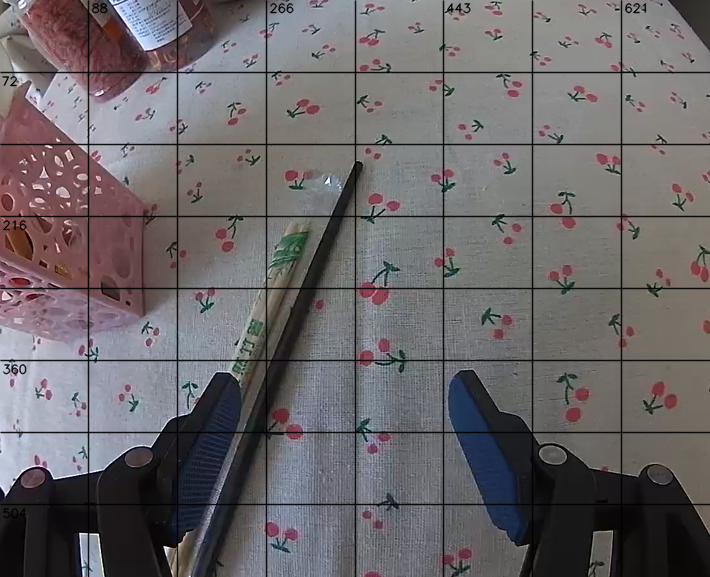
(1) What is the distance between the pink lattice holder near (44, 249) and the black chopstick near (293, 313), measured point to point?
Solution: 4.0 inches
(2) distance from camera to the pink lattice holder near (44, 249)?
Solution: 4.3 inches
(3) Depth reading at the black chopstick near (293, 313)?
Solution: 5.9 inches
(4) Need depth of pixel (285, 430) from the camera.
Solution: 5.5 inches
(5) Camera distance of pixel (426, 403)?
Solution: 5.3 inches
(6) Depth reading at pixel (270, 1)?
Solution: 9.1 inches
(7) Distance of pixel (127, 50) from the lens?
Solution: 8.3 inches
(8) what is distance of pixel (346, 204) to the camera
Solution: 6.5 inches
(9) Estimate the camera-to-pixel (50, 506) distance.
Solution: 2.1 inches
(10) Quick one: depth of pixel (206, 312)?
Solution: 6.4 inches
